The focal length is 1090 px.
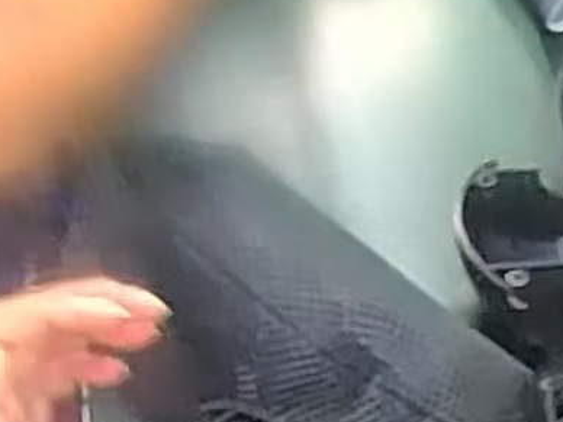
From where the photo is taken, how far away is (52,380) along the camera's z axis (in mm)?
445

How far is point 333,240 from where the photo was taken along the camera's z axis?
48.0 cm

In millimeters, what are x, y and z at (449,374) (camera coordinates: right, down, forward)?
(69, 67, 443)

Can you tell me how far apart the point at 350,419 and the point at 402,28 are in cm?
33.1

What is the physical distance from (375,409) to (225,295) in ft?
0.25

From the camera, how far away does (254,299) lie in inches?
16.74

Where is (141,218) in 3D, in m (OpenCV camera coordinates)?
(-0.057, 0.003, 0.453)

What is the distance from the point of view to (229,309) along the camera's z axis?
426mm

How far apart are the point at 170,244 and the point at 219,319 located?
3.8 centimetres

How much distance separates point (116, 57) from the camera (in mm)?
621

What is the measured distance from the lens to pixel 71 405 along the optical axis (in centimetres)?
45.3

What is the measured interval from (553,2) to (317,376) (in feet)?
1.04

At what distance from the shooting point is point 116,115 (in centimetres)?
61.7

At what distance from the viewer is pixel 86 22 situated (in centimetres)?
61.6

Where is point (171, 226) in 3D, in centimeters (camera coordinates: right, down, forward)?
(-4.4, 0.7, 44.7)

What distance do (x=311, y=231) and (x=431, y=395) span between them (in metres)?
0.09

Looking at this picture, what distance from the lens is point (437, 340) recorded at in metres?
0.45

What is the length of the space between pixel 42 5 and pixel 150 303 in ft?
0.86
